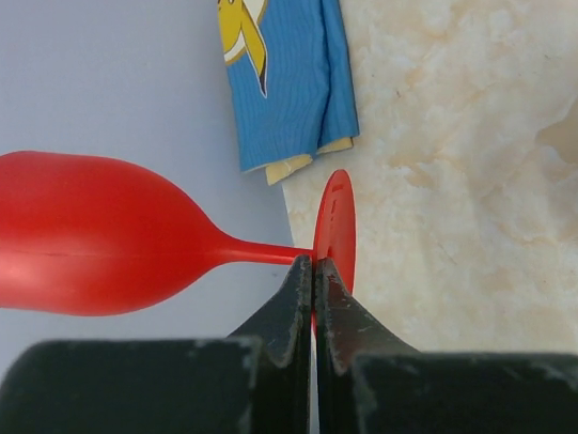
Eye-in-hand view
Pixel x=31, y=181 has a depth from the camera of 18.8 centimetres.
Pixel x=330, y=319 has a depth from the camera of 9.0 centimetres.
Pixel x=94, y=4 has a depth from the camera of 50.0 centimetres.
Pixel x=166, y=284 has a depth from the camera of 18.6 centimetres.
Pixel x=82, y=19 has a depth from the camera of 49.2 centimetres.
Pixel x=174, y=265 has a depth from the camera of 18.4 centimetres.
